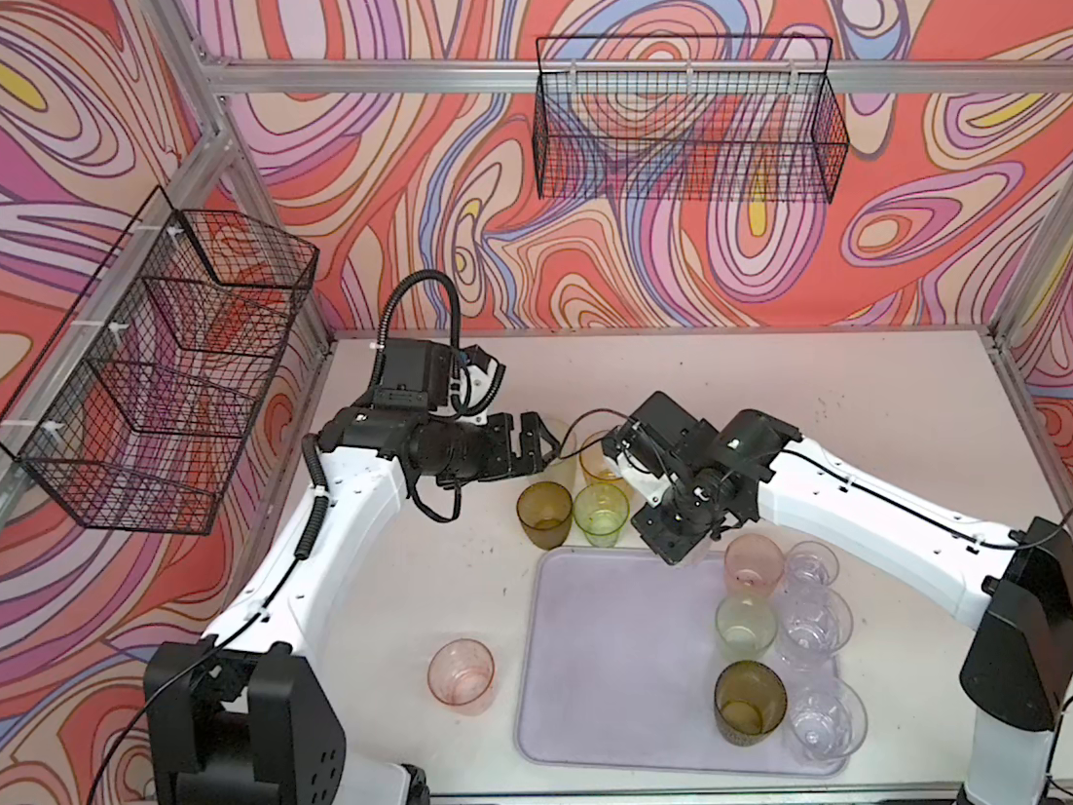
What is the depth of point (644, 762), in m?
0.81
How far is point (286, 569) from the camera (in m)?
0.47
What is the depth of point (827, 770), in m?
0.79
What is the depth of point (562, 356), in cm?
125.7
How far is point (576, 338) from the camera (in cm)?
126.3
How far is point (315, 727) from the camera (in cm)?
44.1
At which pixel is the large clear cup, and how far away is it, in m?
(829, 720), 0.823 m
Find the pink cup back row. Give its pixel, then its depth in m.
(754, 562), 0.923 m
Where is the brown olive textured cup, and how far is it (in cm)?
(749, 699), 83.4 cm
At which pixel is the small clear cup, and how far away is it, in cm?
(816, 563), 90.8 cm
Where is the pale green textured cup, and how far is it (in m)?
(745, 626), 0.895 m
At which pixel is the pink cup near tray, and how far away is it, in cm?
(462, 672), 86.2 cm
